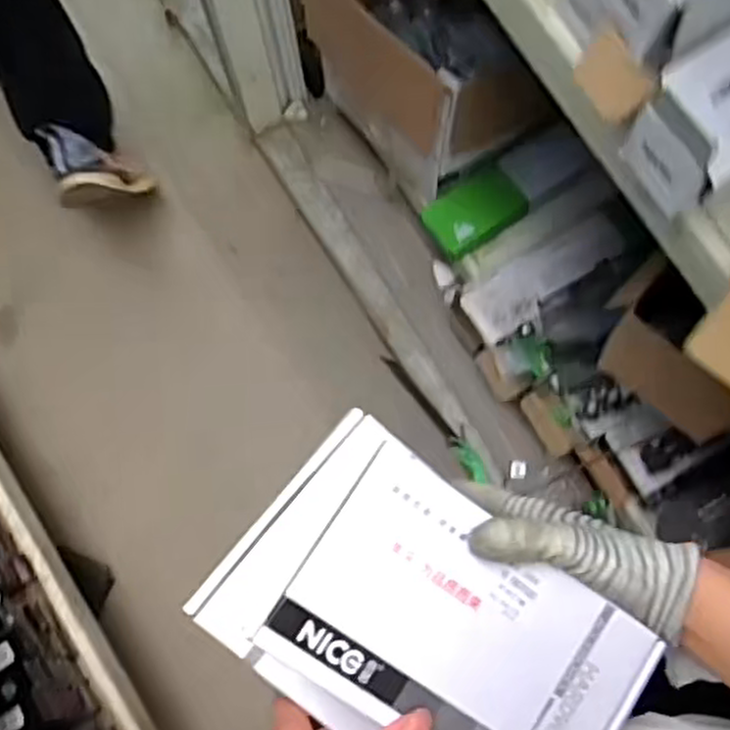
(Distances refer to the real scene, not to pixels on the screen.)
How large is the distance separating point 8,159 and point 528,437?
3.839ft

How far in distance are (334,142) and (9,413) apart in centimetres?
80.1

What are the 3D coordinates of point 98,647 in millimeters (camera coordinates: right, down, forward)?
(-365, 393, 1057)

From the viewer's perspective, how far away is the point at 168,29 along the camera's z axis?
1.61 meters

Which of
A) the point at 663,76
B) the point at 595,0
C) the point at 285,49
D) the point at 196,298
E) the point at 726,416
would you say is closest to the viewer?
the point at 663,76

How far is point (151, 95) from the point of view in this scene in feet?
5.36

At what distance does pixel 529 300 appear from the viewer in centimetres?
126.5

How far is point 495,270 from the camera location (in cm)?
130.3

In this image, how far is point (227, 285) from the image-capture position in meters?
1.61

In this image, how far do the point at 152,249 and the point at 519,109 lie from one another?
2.577 ft

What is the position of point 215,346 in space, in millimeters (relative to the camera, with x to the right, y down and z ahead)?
(-306, -27, 1654)

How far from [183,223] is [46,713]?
1012 millimetres

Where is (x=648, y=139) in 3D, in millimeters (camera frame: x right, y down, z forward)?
(234, -180, 661)

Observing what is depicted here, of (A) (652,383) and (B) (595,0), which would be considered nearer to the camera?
(B) (595,0)

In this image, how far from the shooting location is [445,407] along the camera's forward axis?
1.35 metres

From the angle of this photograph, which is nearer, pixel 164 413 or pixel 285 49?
pixel 285 49

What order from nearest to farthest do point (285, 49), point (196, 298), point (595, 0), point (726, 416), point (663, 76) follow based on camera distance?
point (663, 76)
point (595, 0)
point (726, 416)
point (285, 49)
point (196, 298)

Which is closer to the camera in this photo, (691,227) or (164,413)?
(691,227)

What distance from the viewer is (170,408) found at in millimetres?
1735

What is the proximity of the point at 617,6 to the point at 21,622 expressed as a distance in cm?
88.8

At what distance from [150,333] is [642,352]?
42.04 inches

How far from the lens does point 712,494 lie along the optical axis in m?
1.08

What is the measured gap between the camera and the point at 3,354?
151.0 centimetres
